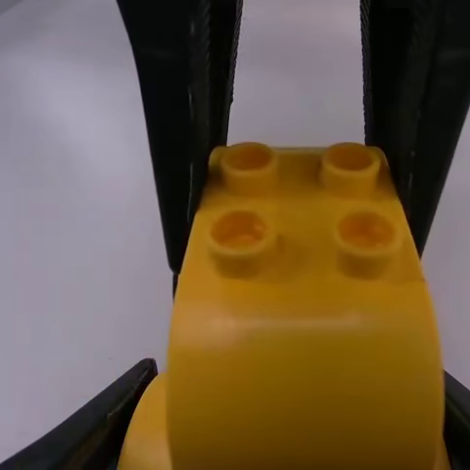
end effector aim correction toward the yellow block @ <305, 362>	0.1 in to the right, 1.6 in up.
